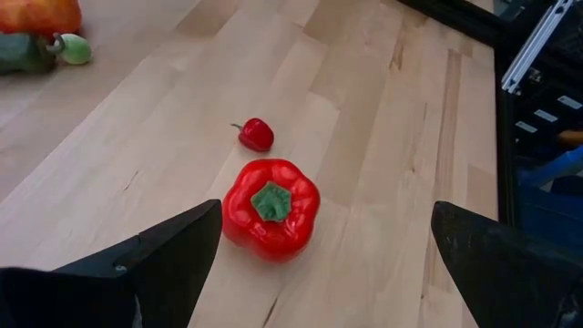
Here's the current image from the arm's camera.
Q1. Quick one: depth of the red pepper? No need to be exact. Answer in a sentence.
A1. I'd say 212 millimetres.

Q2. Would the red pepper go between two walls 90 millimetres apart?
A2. yes

